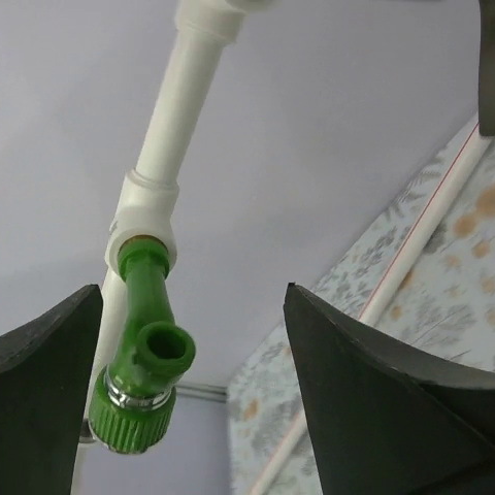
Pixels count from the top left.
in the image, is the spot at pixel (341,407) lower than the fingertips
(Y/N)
Y
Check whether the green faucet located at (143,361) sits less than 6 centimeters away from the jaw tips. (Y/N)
Y
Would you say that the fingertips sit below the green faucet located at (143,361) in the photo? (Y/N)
N
